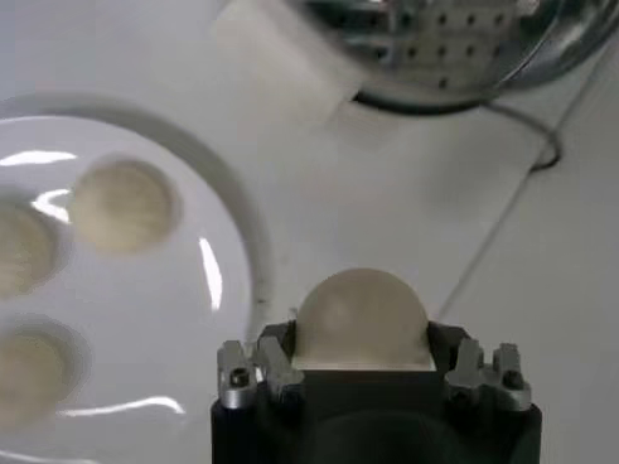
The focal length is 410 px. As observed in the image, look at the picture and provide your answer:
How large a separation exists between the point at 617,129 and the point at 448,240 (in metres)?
0.281

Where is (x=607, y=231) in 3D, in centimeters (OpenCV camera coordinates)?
(42.1, -0.1, 54.8)

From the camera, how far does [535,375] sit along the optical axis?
22.16 inches

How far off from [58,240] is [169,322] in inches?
5.18

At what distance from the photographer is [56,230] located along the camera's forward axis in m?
0.412

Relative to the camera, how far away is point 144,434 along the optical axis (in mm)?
467

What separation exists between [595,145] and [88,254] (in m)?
0.624

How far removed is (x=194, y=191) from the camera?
1.403 feet

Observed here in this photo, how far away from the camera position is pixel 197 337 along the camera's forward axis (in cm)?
45.4

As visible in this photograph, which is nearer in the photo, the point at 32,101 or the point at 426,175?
the point at 32,101

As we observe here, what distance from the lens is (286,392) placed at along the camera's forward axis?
0.475 feet

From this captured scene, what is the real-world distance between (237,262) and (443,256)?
0.254m

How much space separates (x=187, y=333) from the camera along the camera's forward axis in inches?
17.74

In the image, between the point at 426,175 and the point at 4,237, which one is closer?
the point at 4,237

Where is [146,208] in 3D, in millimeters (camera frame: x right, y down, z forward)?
(-160, -23, 421)

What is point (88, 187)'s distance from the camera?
1.347 ft

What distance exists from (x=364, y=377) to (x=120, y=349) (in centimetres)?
36.2

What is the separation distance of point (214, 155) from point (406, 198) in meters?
0.225

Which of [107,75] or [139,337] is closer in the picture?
[107,75]

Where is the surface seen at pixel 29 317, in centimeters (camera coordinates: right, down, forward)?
(-27.0, 8.3, 42.0)

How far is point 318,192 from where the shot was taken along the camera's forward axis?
46.6 centimetres
